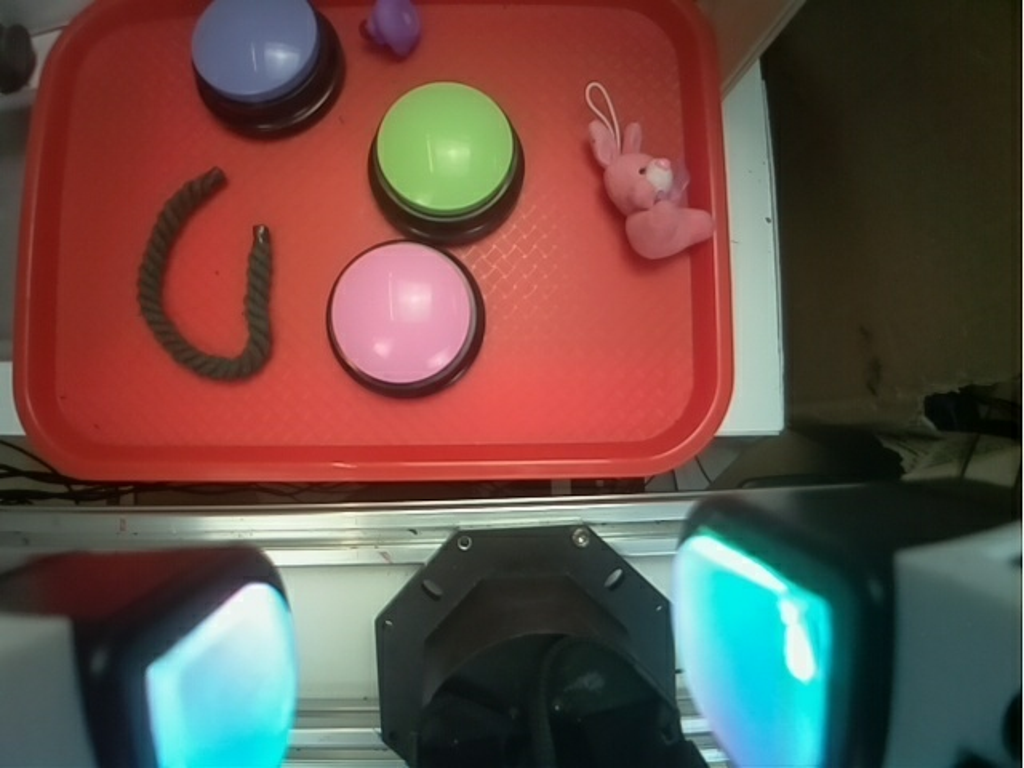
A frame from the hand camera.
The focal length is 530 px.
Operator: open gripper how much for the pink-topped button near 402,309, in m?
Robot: 0.079 meters, roughly.
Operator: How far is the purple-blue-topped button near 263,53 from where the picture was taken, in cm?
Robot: I'd estimate 26.5 centimeters.
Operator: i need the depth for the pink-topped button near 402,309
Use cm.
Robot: Its depth is about 26.7 centimeters.
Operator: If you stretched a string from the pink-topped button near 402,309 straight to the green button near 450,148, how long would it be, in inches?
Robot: Looks like 3.4 inches.
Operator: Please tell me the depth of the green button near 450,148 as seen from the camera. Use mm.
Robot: Depth: 267 millimeters.
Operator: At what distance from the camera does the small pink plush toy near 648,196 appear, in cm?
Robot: Approximately 27.6 centimeters.
